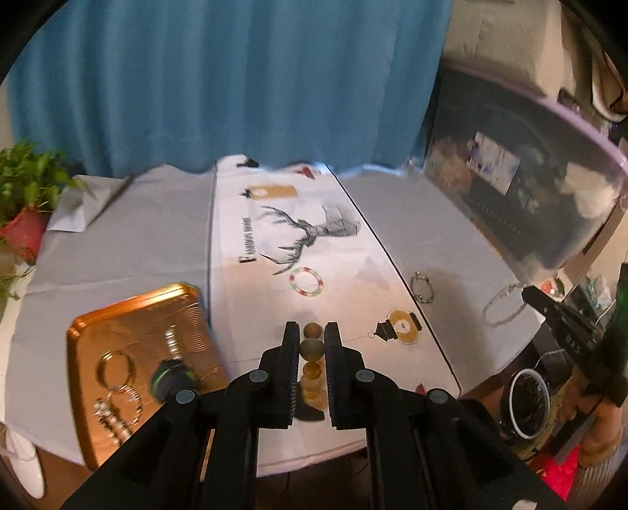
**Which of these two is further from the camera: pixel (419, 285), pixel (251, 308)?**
pixel (419, 285)

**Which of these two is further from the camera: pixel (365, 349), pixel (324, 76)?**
pixel (324, 76)

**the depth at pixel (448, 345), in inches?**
12.6 inches

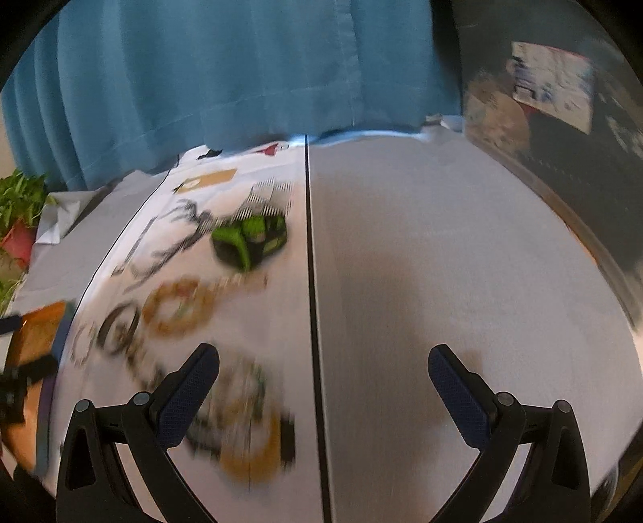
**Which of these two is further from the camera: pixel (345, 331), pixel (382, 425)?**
pixel (345, 331)

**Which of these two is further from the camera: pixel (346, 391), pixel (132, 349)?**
pixel (132, 349)

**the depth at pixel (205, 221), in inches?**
11.1 inches

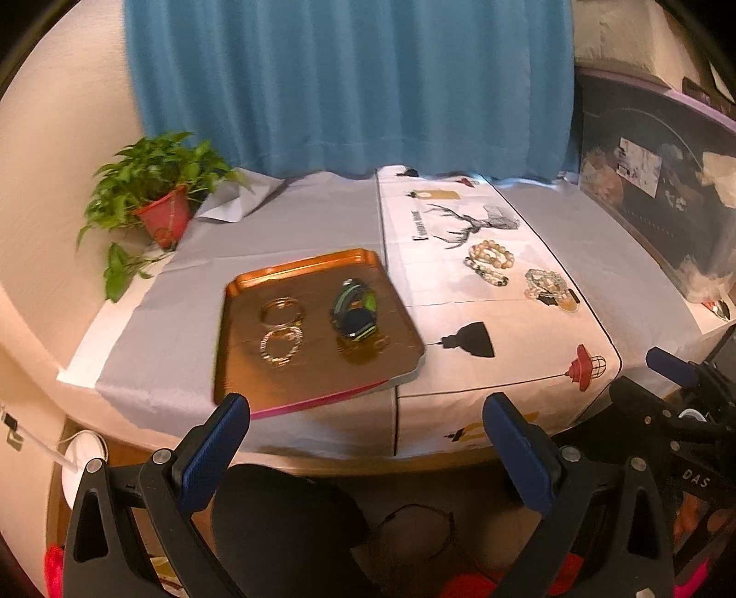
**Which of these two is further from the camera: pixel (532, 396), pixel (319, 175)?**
pixel (319, 175)

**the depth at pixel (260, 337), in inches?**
14.1 inches

